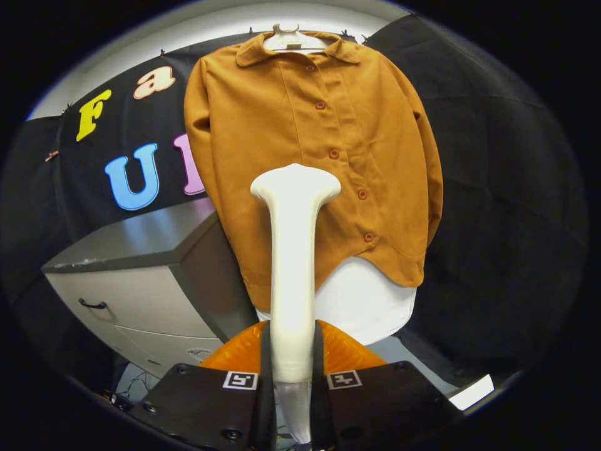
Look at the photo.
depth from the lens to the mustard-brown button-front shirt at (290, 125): 282 mm.
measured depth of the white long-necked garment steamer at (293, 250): 143 mm.
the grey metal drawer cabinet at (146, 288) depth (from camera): 195 mm.
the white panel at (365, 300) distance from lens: 362 mm.
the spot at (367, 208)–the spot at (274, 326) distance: 262 mm.
